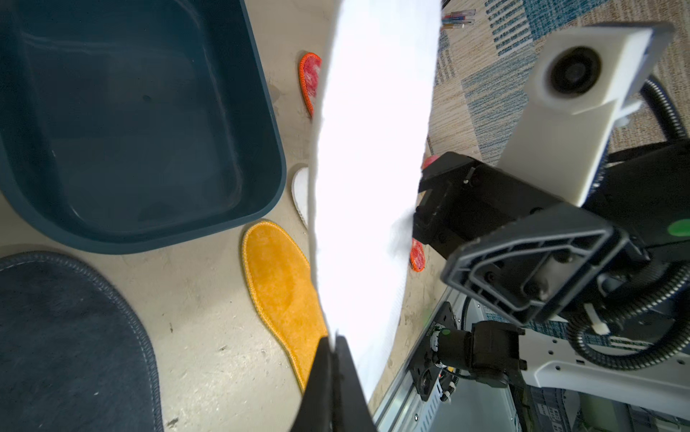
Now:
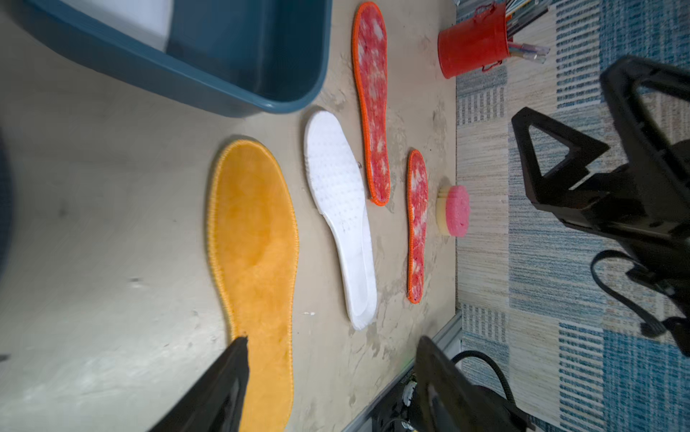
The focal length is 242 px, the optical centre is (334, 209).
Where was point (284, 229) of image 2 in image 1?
[300, 270]
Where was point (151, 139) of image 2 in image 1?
[199, 259]
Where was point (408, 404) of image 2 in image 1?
[436, 350]
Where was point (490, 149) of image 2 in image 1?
[452, 109]
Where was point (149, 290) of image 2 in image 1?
[232, 351]
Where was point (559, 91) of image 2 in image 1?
[496, 39]
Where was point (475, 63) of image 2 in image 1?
hidden
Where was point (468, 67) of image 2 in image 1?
hidden
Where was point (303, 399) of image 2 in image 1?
hidden
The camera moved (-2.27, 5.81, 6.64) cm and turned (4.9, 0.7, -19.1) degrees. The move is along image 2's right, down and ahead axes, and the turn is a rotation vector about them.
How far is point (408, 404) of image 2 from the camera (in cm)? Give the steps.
Same point in image 1: (436, 350)
Lens distortion: small, but non-square pixels can throw off triangulation
Estimated depth ≈ 36.5 cm
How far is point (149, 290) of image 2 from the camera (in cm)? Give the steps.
Same point in image 1: (232, 351)
Lens distortion: small, but non-square pixels can throw off triangulation
Estimated depth ≈ 14.8 cm
